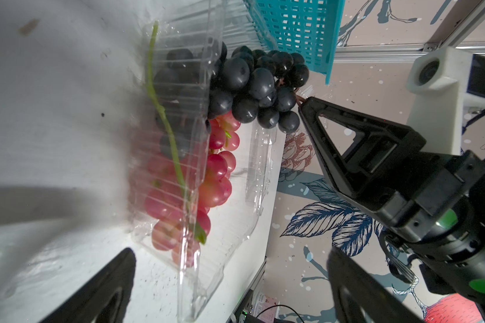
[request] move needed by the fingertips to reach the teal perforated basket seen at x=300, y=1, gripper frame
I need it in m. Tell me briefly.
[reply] The fingertips need to go 0.072 m to the right, 0.119 m up and 0.179 m forward.
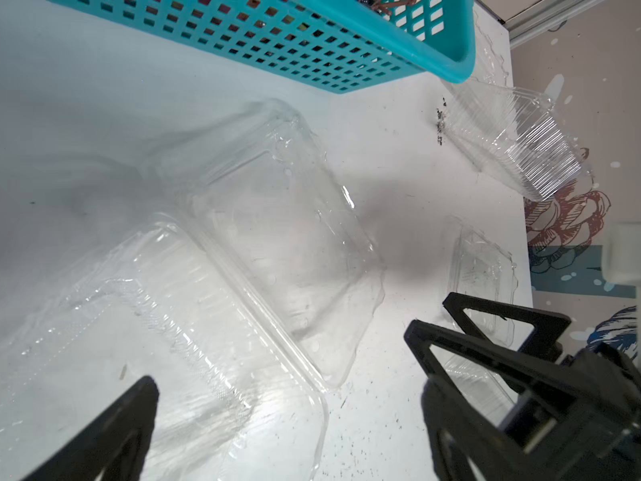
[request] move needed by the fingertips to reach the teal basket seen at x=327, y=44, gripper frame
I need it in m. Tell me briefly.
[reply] The fingertips need to go 0.026 m to the right, 0.112 m up and 0.143 m forward.
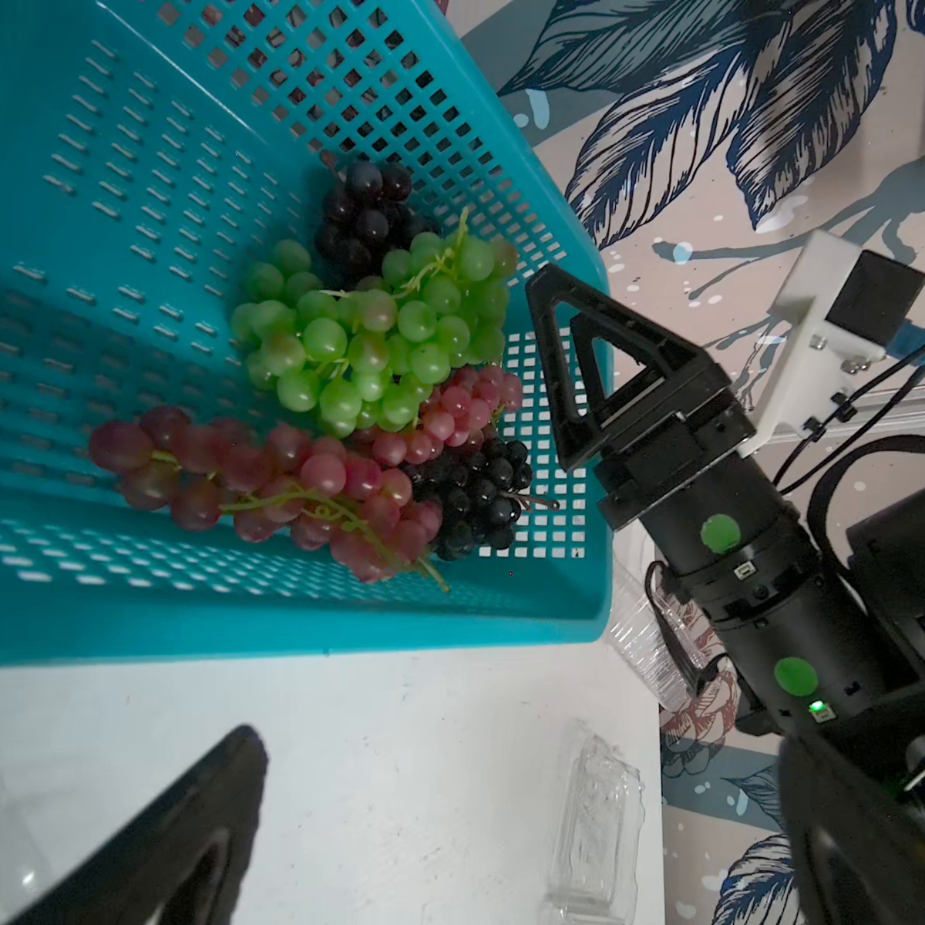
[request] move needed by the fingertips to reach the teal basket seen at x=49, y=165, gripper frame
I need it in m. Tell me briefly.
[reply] The fingertips need to go 0.175 m to the left, 0.090 m up and 0.157 m forward.
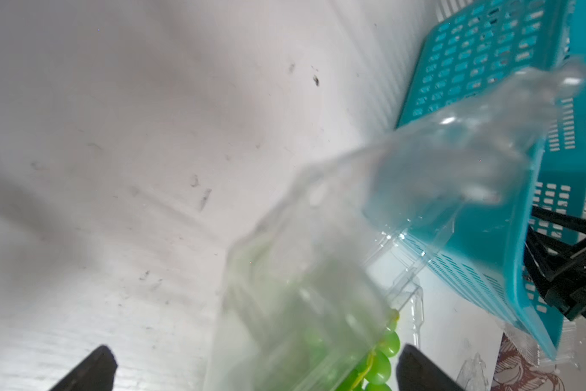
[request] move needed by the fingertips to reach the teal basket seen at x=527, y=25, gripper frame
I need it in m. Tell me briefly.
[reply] The fingertips need to go 0.188 m to the right, 0.096 m up and 0.163 m forward.
